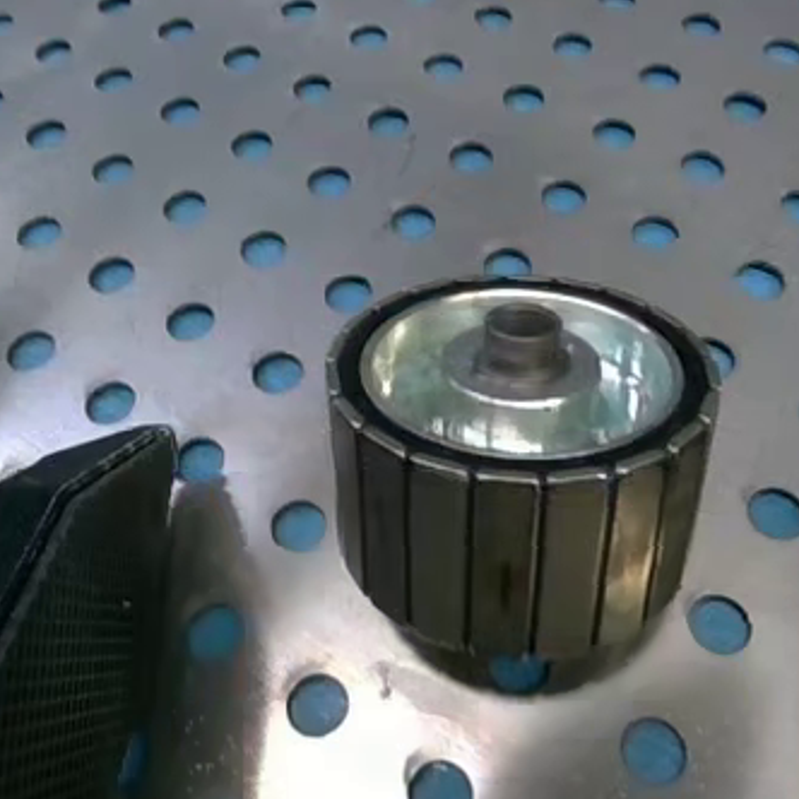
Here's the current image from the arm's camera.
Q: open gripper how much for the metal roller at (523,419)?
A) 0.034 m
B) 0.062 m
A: A
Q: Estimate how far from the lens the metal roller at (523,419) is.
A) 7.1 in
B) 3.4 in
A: B
